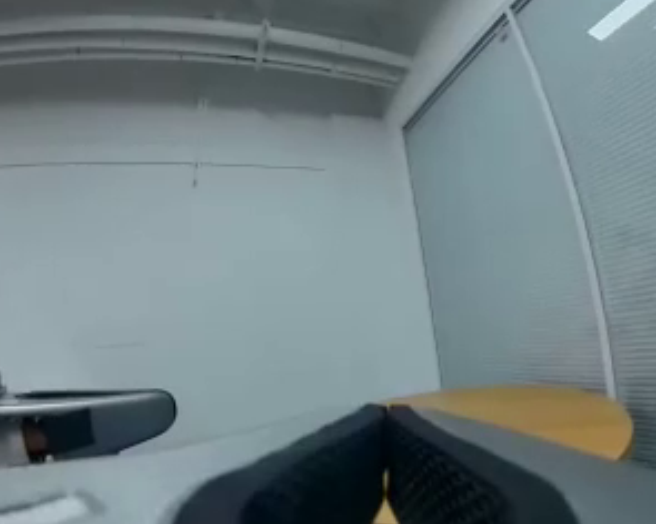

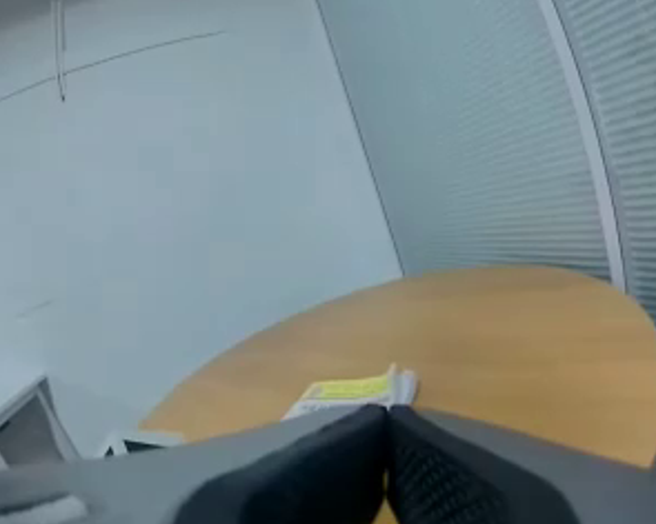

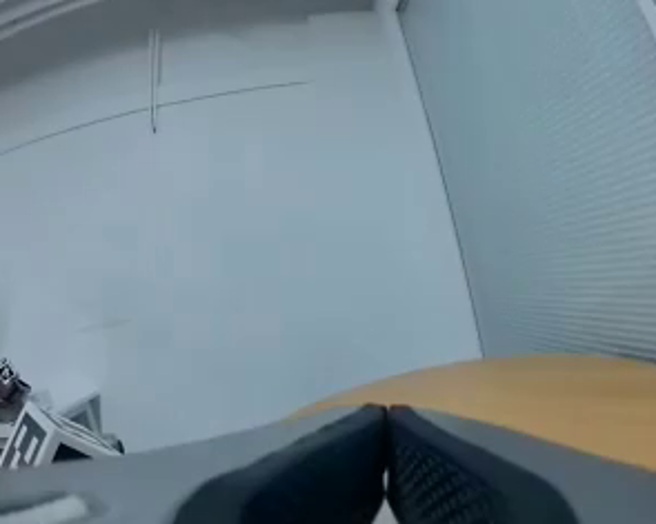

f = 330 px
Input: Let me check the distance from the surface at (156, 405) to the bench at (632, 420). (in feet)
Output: Approximately 5.9 ft
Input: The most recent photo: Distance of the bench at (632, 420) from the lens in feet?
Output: Approximately 1.3 ft
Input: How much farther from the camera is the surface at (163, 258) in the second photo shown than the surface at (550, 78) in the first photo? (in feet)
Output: 1.7 ft
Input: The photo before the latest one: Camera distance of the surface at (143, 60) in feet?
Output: Approximately 5.1 ft
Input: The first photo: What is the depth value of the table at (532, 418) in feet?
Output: Approximately 2.6 ft
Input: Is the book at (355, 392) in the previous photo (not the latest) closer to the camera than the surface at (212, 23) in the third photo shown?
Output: Yep
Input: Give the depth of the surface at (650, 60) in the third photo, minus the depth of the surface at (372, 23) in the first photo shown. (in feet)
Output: -6.7 ft
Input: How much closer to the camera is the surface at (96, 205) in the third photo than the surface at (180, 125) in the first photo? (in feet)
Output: 1.7 ft
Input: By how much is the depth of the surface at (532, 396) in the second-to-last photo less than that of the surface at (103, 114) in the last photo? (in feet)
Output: 4.4 ft
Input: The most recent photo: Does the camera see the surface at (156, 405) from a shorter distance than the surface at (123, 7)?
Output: Yep
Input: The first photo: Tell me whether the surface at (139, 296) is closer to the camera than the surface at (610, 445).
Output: Nope
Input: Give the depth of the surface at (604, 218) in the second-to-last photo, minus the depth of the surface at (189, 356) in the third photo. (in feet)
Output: -3.3 ft
